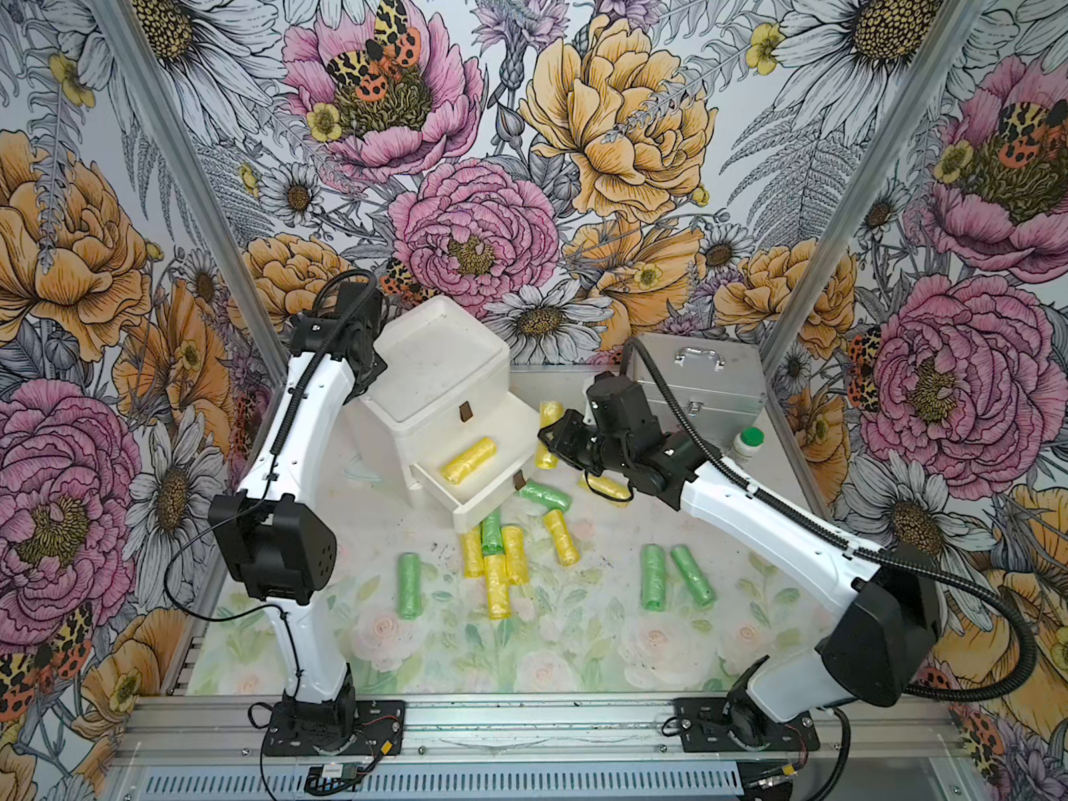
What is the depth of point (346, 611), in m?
0.867
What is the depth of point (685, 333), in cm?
121.0
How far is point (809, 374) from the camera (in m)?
1.113
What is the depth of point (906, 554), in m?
0.446
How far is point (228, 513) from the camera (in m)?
0.482
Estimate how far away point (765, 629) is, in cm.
85.3
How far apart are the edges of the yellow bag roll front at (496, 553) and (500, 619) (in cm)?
11.1
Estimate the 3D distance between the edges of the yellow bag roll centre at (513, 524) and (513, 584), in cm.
10.7
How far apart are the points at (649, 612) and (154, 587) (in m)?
0.815
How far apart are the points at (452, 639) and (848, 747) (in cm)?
58.2
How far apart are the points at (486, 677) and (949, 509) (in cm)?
75.7
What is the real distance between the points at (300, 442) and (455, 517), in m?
0.369
